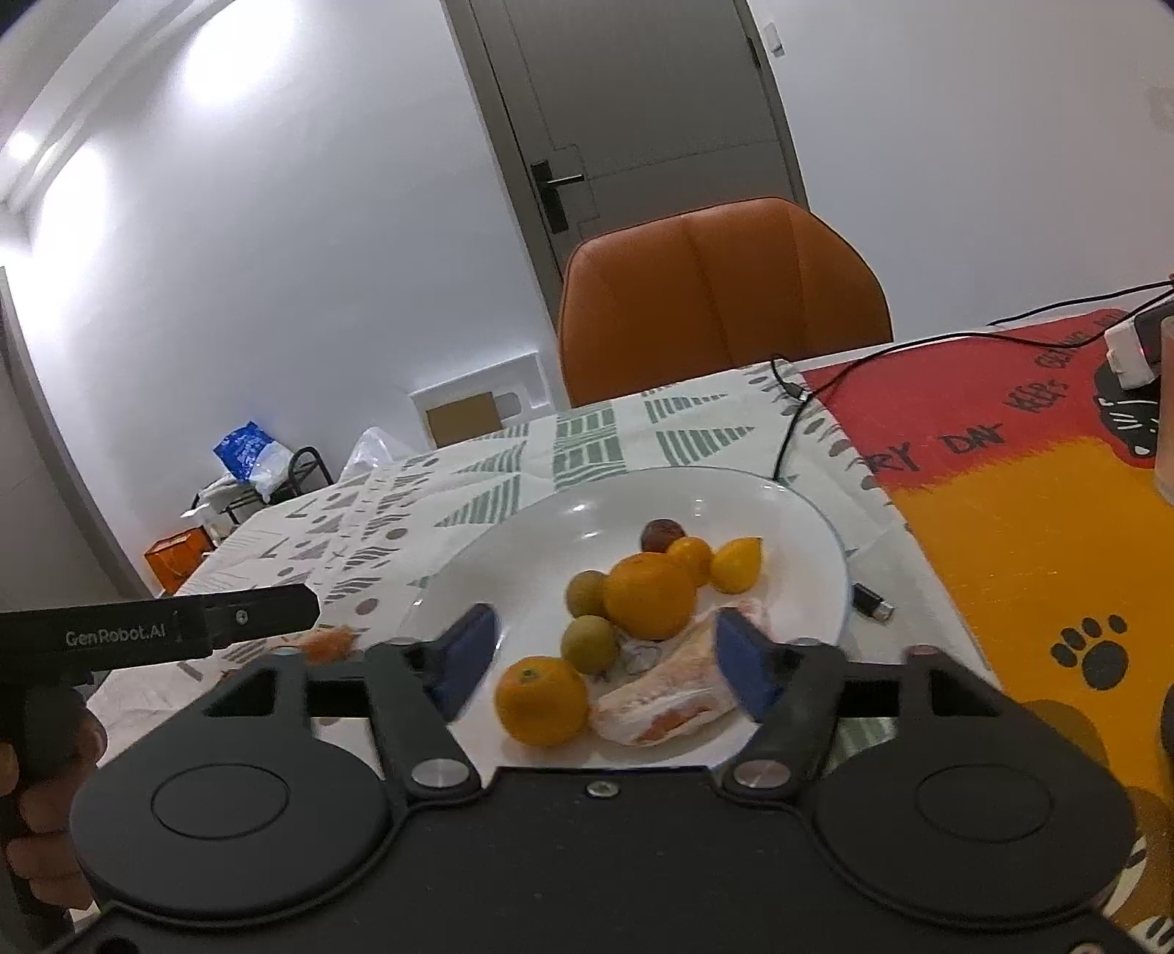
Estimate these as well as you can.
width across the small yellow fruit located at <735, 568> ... 2.3 centimetres
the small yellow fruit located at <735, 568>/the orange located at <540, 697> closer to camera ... The orange
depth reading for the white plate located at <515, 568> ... 29.6 centimetres
